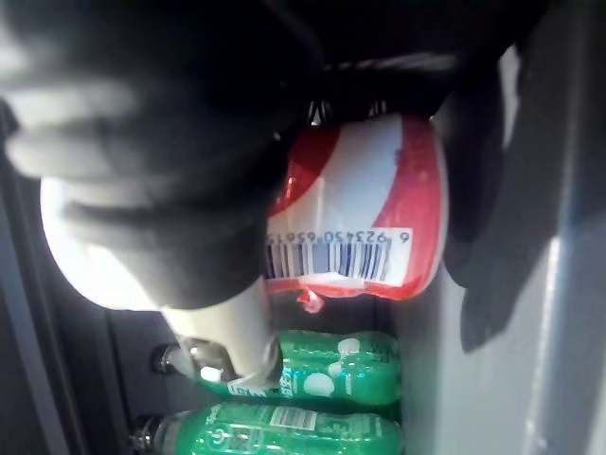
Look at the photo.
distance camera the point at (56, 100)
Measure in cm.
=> about 4.2 centimeters
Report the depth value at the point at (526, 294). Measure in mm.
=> about 61 millimeters
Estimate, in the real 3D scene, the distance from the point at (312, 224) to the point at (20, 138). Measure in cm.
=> about 6.4 centimeters
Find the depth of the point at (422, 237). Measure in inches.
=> about 3.1 inches
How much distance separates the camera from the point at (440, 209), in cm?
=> about 7.8 centimeters
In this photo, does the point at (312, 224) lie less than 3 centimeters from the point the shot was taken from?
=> nope
